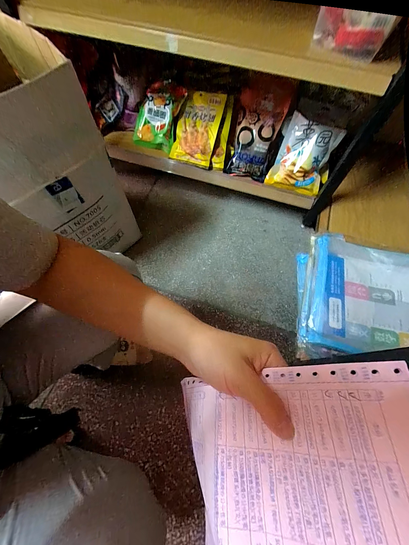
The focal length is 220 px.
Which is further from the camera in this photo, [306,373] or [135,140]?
[135,140]

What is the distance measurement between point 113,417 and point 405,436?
2.088 ft

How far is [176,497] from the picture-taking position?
0.518 meters

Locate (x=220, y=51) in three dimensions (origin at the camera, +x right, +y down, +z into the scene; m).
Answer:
(0.038, -0.540, 0.546)

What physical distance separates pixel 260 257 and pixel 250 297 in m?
0.152

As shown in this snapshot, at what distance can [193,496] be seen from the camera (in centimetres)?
51.9

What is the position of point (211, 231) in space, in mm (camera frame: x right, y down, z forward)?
(27, -149, 821)

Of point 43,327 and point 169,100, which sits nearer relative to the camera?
point 43,327

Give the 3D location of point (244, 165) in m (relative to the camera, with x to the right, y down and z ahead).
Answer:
(0.136, -0.362, 0.757)

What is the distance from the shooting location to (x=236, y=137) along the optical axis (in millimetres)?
747

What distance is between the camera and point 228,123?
2.449 ft

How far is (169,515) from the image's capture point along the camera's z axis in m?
0.505

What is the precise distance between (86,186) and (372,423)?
23.86 inches

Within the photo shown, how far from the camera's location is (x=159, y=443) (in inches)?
21.93

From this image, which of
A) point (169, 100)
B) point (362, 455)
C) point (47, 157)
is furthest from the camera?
point (169, 100)

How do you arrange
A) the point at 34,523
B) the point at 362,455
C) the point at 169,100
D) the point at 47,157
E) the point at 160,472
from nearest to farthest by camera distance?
the point at 362,455, the point at 34,523, the point at 47,157, the point at 160,472, the point at 169,100

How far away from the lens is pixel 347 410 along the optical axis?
15.1 cm

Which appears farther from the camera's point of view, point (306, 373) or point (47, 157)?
point (47, 157)

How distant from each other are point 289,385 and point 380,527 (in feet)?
0.269

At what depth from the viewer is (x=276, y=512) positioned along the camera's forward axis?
15.0cm

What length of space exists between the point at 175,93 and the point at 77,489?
1.028 meters

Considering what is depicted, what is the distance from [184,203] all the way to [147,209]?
155mm

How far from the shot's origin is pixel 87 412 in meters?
0.581
